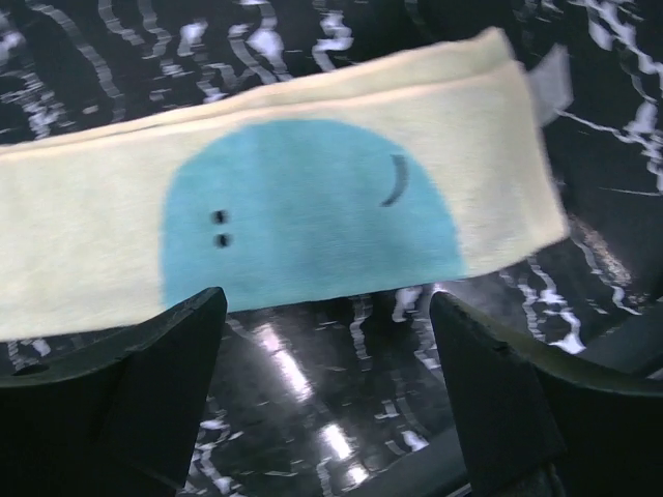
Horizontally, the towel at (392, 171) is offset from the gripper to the right.
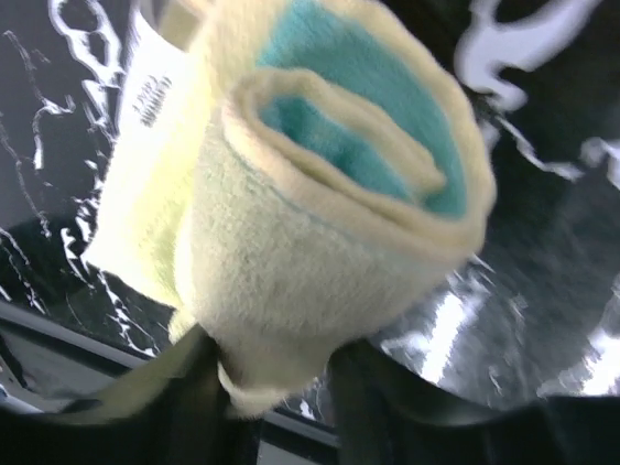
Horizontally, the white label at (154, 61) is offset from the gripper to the left.
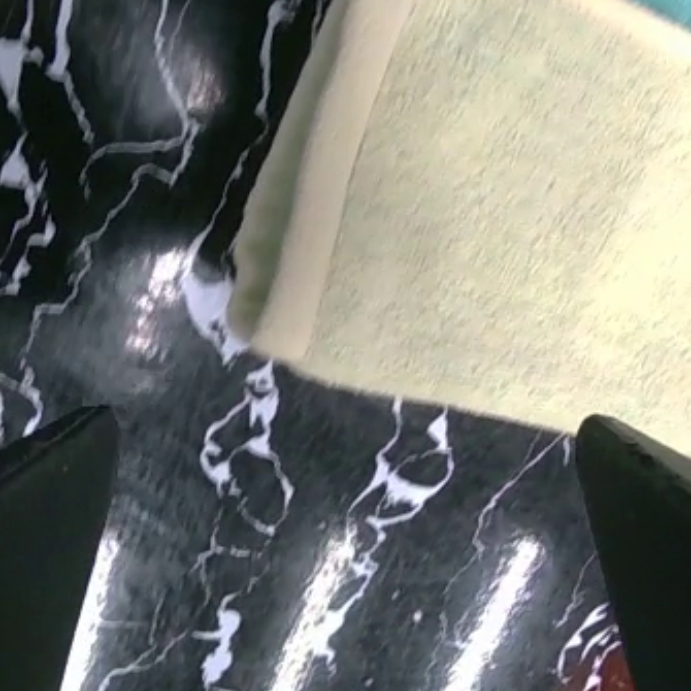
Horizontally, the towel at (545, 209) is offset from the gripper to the right.
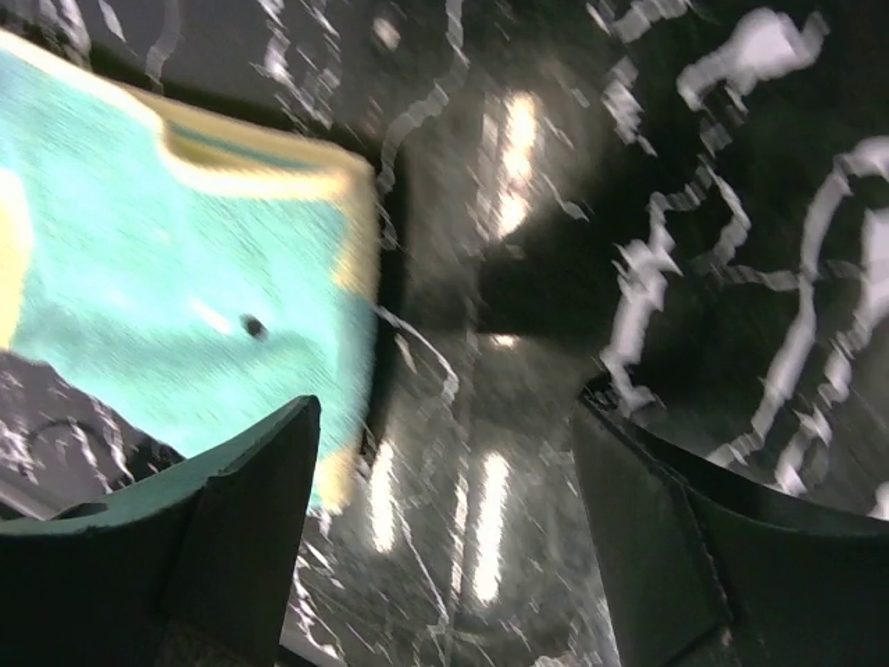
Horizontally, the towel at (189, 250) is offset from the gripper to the left.
